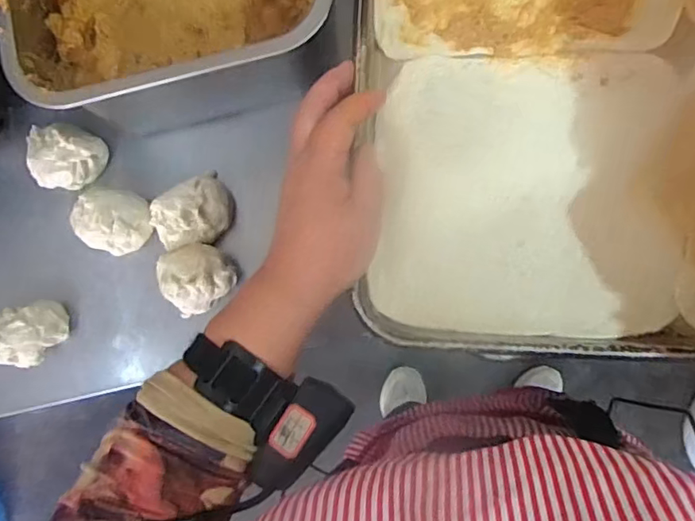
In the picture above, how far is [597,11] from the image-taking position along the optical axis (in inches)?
14.99

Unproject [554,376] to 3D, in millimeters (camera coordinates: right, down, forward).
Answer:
(443, 251, 1222)

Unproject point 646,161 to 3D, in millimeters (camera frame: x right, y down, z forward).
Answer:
(195, -65, 377)

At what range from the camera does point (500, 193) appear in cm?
37.8

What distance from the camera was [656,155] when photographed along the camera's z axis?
37.6cm

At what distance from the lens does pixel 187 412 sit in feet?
1.031

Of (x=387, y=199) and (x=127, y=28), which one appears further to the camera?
(x=127, y=28)

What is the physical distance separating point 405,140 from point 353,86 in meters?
0.051

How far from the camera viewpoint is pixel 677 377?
1241mm

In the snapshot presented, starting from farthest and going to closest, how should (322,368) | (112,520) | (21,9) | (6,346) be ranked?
(322,368), (6,346), (21,9), (112,520)

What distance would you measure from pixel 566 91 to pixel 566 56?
0.93 inches

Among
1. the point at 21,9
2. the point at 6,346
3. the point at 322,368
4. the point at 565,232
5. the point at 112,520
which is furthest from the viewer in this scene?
the point at 322,368

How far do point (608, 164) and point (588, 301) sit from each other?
0.303 feet

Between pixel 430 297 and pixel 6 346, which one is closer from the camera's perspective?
pixel 430 297

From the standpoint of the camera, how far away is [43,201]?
651mm

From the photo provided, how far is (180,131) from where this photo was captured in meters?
0.560

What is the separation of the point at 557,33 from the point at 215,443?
344mm

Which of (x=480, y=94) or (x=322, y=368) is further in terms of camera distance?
(x=322, y=368)

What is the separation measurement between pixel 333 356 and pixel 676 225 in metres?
1.058

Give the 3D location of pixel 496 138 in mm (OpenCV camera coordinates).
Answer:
(100, -82, 380)

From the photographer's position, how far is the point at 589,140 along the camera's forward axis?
0.379m

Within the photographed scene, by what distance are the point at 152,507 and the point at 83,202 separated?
1.065 ft

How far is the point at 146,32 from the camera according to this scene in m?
0.475
